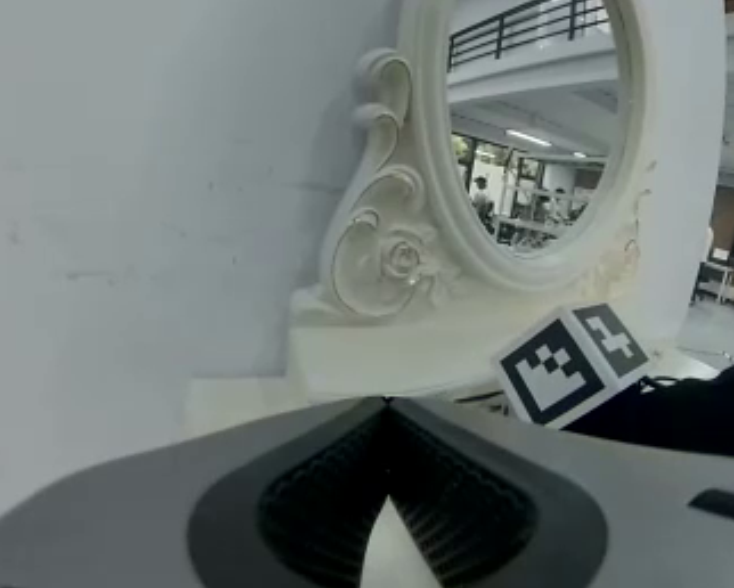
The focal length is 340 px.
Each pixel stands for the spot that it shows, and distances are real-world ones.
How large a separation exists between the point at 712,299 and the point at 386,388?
7.475 meters

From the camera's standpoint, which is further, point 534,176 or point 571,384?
point 534,176

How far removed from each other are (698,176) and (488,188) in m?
0.792

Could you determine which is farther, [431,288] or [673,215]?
[673,215]

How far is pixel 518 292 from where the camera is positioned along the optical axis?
505 mm

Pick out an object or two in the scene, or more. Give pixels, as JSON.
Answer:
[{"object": "mirror", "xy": [548, 101]}]

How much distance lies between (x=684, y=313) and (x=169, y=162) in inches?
55.19

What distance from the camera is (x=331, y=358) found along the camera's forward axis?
367 millimetres

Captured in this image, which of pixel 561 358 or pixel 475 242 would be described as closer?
pixel 561 358

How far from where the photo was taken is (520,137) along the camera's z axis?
0.458 meters

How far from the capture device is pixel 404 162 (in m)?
0.375

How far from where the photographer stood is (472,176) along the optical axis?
442 millimetres

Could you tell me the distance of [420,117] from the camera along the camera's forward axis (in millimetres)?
350

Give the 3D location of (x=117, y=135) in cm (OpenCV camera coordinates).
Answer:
(-28.8, -16.6, 31.9)

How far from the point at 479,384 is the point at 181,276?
0.369m

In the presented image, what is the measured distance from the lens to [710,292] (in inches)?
181.15

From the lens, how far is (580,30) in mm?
424

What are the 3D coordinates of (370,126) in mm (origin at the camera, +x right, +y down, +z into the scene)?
(2, -183, 346)
